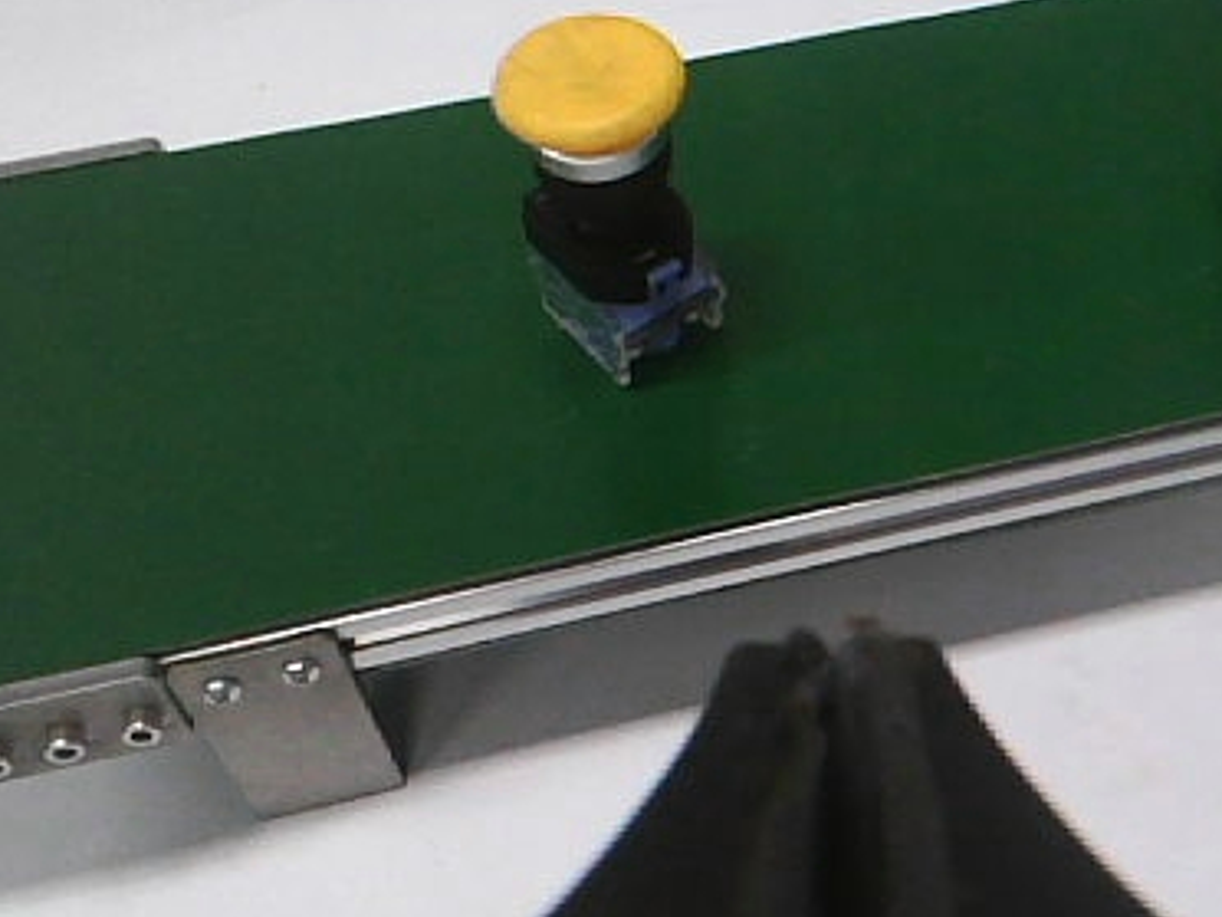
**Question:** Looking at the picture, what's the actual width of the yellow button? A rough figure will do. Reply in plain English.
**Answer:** 4 centimetres, roughly.

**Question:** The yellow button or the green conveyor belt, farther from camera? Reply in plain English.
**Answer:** The green conveyor belt, I'd say.

